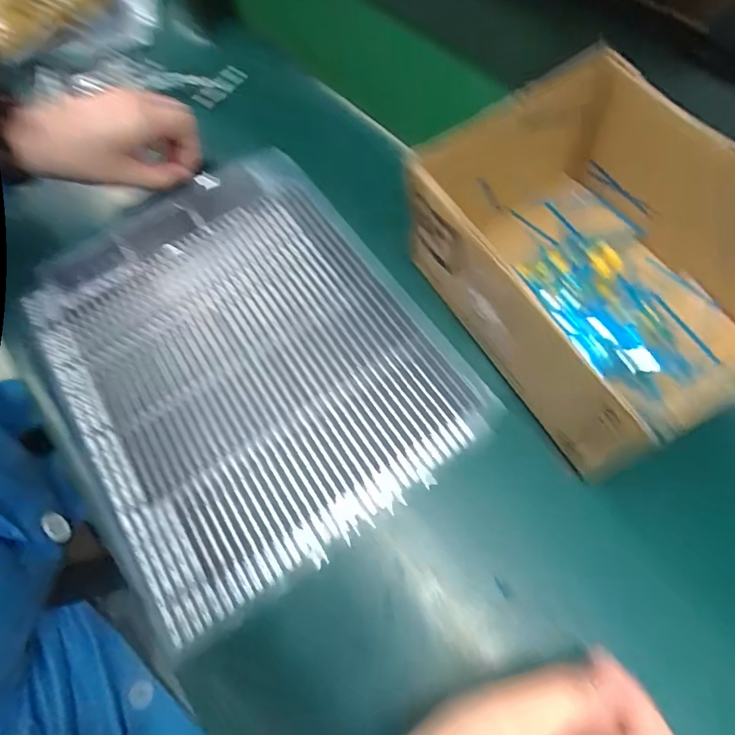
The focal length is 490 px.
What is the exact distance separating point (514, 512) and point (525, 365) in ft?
0.29

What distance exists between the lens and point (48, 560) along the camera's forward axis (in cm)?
33.3

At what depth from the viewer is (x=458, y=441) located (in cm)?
31.3

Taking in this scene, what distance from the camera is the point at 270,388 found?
0.34 metres

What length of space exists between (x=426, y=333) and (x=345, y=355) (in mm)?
60

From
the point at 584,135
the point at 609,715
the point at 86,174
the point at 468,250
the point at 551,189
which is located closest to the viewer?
the point at 609,715

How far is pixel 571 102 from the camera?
29.0cm

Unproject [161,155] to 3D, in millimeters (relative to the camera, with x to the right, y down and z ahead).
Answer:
(-175, -180, 416)

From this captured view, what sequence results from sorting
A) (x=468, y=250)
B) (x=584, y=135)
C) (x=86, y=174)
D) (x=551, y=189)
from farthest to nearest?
1. (x=86, y=174)
2. (x=551, y=189)
3. (x=584, y=135)
4. (x=468, y=250)

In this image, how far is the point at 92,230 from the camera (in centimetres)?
40.1

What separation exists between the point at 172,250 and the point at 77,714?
38.9 cm

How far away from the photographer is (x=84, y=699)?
406 mm

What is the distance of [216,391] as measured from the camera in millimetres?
342

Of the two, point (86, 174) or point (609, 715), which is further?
point (86, 174)

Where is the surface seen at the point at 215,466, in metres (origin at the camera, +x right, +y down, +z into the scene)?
(-0.097, 0.063, 0.314)

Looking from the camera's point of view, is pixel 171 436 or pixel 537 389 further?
pixel 171 436

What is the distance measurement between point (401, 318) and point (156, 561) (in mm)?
224

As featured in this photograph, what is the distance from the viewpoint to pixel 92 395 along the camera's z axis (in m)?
0.35

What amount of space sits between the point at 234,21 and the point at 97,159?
10.58 inches

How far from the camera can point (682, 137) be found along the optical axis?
0.905 ft

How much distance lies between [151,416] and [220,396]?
4.8 cm

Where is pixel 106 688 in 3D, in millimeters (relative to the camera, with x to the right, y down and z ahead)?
(-223, 274, 417)

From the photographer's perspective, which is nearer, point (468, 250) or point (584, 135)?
point (468, 250)
